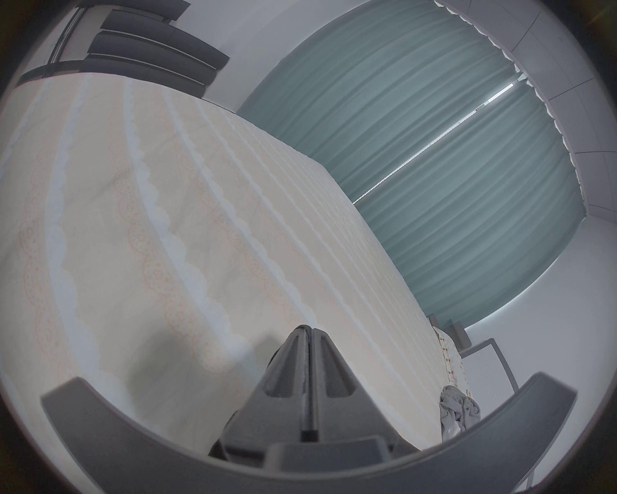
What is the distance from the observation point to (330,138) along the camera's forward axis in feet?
4.106

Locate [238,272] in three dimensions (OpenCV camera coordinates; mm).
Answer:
(-58, 22, 132)

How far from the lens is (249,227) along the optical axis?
0.174 metres

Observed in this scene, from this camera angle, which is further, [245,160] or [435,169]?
[435,169]

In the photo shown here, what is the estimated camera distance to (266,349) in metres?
0.110

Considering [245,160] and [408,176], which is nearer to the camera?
[245,160]

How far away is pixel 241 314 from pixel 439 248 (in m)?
1.545

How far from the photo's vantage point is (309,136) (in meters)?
1.312

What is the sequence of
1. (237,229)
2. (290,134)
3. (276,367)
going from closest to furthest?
(276,367)
(237,229)
(290,134)

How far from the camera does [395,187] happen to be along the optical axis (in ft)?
3.859

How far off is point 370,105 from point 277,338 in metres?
1.625

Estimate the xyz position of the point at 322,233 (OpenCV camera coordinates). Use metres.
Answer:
(0.030, -0.027, 0.329)

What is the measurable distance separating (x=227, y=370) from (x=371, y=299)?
313mm

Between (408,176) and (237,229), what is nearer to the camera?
(237,229)

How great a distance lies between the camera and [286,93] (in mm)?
1253

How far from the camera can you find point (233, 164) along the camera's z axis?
0.726 feet

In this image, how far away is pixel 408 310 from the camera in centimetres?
59.9

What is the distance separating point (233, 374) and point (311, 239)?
21.7cm

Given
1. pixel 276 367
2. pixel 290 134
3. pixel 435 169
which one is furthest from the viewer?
pixel 290 134

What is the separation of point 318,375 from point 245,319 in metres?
0.075

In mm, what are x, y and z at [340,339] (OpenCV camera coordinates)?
(39, 110, 180)

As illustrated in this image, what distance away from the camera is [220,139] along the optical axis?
0.765 ft

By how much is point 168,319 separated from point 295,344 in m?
0.074
